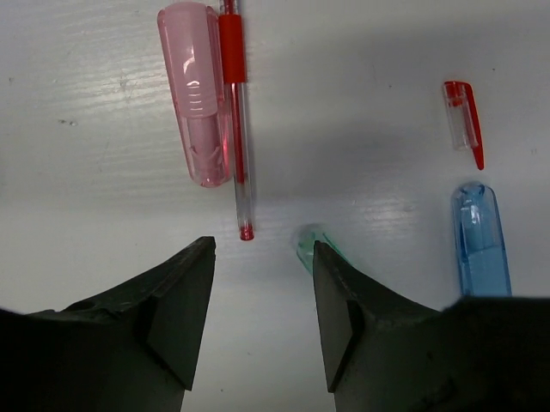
**Question:** Estimate how far from the lens the blue bar at (479, 240) is.
**Answer:** around 18.6 cm

**Question:** Which is the more distant of pixel (449, 257) and the pink bar at (195, 93)?
**Answer:** pixel (449, 257)

**Question:** Camera-wise, pixel (143, 267) or the small red cap at (464, 119), which is closer?
**Answer:** the small red cap at (464, 119)

**Question:** What's the distance from my viewpoint to pixel (494, 268)?
**Answer:** around 19.0 cm

**Question:** Let me check the distance from the small red cap at (464, 119) to the pink bar at (195, 93).
**Answer:** around 13.6 cm

**Question:** How far into the scene is the thin red pen at (236, 129), counting from the camera?
**Answer:** around 17.2 cm

**Question:** Need depth of pixel (305, 263) from the camera.
**Answer:** around 19.6 cm

**Question:** Tell me if pixel (371, 24) is farther away than pixel (490, 376).
**Answer:** yes

